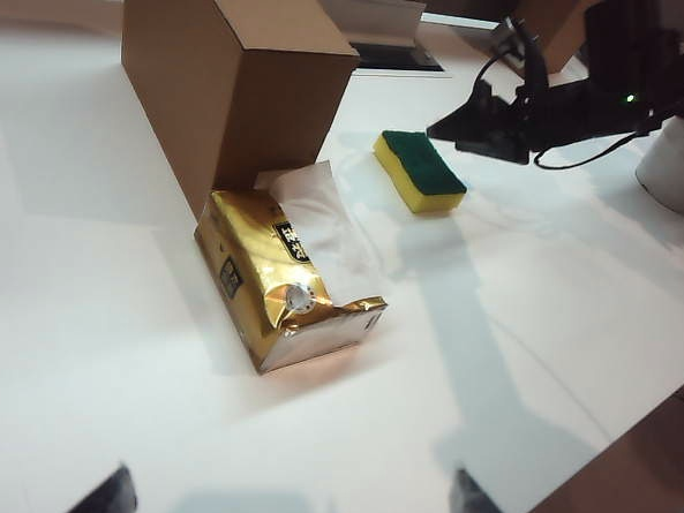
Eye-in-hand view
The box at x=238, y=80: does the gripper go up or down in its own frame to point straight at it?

For pointing at the box at x=238, y=80, the required vertical shift in the gripper's own frame is up.

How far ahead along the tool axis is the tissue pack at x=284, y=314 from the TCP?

Looks like 23.8 centimeters.

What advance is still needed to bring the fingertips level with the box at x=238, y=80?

29.5 centimeters in the pointing direction.

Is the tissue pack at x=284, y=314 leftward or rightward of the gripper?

Left, no doubt.

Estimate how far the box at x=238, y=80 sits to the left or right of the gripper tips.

6.1 centimeters to the left, more or less.

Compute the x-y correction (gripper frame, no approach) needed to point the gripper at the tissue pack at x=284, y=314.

You'd move 3.3 centimeters to the left and 11.7 centimeters down.

